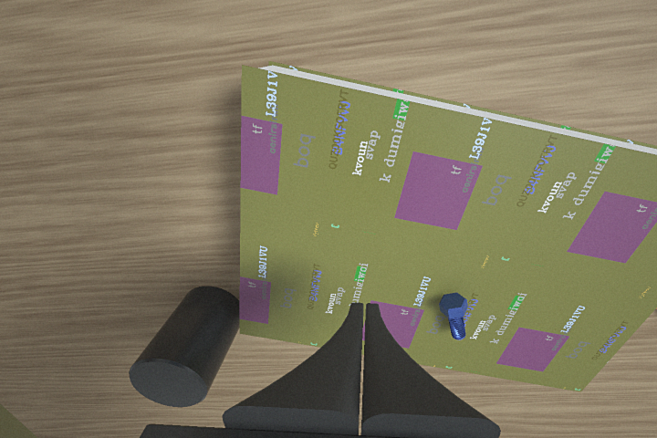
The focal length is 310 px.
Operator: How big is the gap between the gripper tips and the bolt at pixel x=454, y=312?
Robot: Approx. 6.5 cm.
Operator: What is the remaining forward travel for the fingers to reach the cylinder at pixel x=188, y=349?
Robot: Approx. 3.1 cm.
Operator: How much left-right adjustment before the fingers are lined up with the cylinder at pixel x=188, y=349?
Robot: Left 10.0 cm.
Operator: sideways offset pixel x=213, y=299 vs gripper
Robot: Left 10.3 cm.
